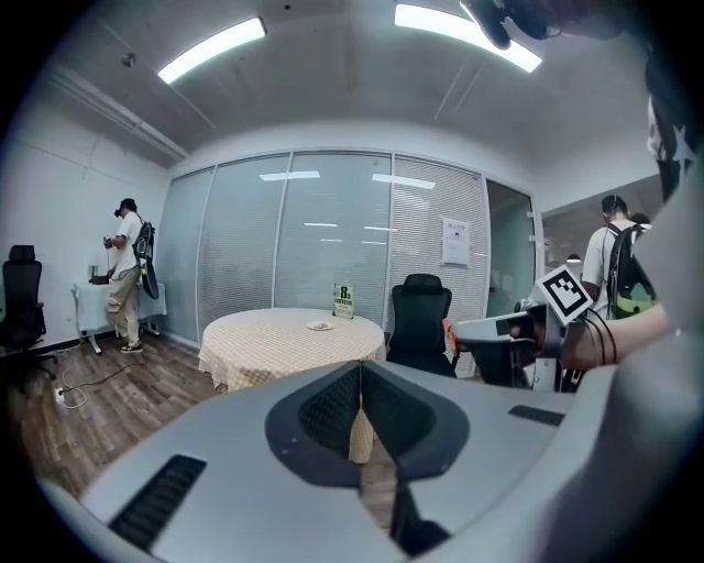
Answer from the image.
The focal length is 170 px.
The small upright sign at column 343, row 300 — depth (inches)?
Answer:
~47.3in.
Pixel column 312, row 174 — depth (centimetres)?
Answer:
~152.7cm.
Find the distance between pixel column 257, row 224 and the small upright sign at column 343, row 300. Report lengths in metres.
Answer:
~1.227m.
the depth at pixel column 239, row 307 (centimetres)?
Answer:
~155.3cm.
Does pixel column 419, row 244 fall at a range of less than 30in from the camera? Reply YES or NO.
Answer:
NO.
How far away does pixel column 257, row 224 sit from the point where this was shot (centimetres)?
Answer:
~153.9cm.
